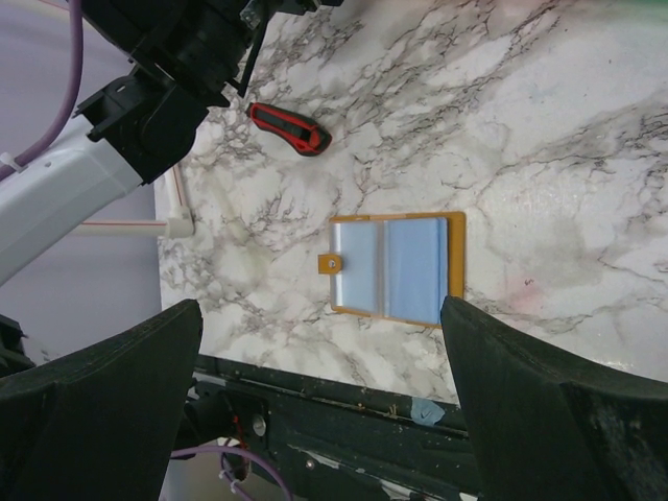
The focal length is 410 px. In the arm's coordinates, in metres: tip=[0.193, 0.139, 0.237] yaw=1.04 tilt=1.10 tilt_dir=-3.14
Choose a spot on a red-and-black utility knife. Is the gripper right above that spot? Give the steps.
Red-and-black utility knife: pixel (290, 127)
Spot straight below the gripper: (539, 277)
Error right in the image: about -0.263 m
Error up in the image: about 0.166 m
Image right, in the arm's axes = (cos(yaw), sin(yaw)) = (cos(1.04), sin(1.04)) = (0.506, 0.862)
Image up, in the arm's axes = (-sin(yaw), cos(yaw)) = (-0.862, 0.506)
Move = error right * image right + error up * image up = -0.263 * (0.506, 0.862) + 0.166 * (-0.862, 0.506) = (-0.276, -0.143) m
Target = tip + move = (0.193, 0.139) + (-0.276, -0.143) = (-0.083, -0.004) m
Distance to move = sqrt((-0.276)^2 + (-0.143)^2) = 0.311 m
Lined up (within 0.02 m)? 0.311 >= 0.02, so no
